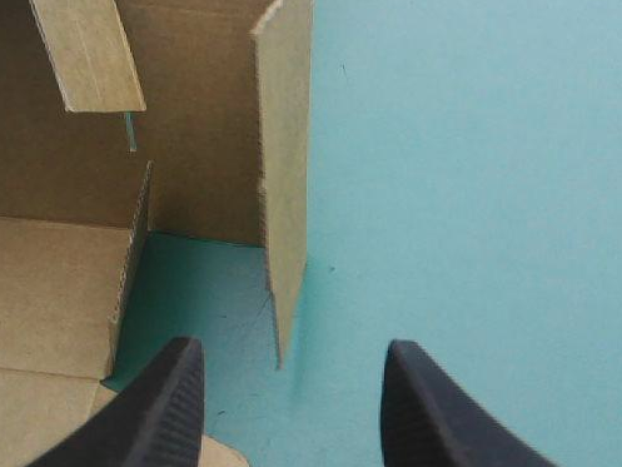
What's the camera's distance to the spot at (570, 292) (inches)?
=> 14.8in
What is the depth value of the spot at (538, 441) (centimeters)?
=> 33.4cm
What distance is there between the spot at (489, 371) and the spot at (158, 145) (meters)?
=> 0.220m
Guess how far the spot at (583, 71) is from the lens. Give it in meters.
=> 0.461m
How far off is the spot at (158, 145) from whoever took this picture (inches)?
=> 12.7in
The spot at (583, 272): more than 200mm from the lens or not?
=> Yes
